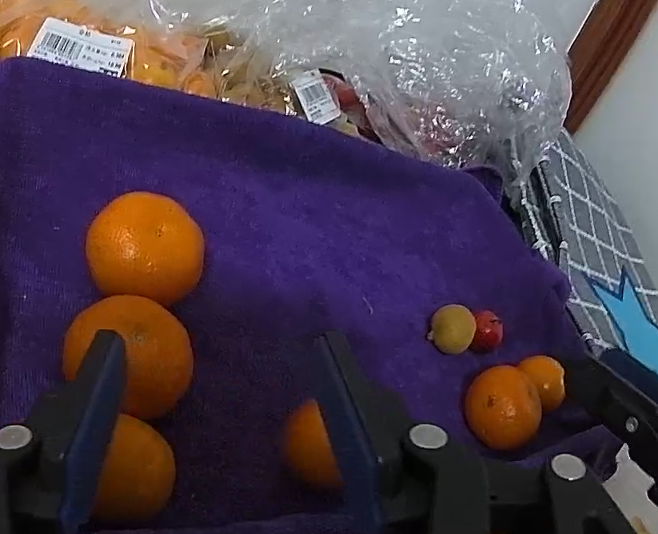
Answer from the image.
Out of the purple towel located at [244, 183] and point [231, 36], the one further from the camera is point [231, 36].
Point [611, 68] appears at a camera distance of 59 cm.
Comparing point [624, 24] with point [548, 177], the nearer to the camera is point [548, 177].
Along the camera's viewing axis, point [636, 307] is 43 cm out.
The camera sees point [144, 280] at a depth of 15 cm.
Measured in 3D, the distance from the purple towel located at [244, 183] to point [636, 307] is 41 cm.
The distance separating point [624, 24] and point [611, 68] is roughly 7 cm.
